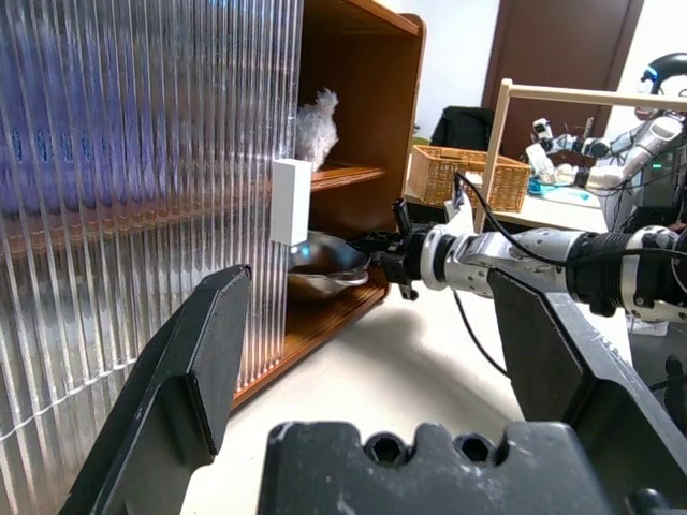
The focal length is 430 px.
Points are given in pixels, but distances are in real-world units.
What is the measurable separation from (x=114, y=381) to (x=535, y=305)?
8.41 inches

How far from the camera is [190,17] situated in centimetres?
20.7

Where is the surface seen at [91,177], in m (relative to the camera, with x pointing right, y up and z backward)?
(-0.111, 0.036, -0.184)

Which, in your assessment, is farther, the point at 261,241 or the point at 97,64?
the point at 261,241

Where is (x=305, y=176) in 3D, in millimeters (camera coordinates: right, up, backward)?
(-28, 61, -307)

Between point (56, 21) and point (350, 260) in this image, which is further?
point (350, 260)

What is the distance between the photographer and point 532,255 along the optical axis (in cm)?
37.0

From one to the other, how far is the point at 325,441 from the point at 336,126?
20.29 inches

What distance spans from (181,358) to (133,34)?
17.7 centimetres

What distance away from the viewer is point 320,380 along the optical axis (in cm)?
38.7

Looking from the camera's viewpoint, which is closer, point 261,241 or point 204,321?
point 204,321

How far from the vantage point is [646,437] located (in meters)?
0.063

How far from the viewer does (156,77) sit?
0.199 m

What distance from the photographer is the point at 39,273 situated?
17.5 centimetres

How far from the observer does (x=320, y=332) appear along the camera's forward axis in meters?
0.440

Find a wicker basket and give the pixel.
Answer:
(438,176)

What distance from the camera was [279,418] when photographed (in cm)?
33.0

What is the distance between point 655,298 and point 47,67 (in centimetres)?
39.4
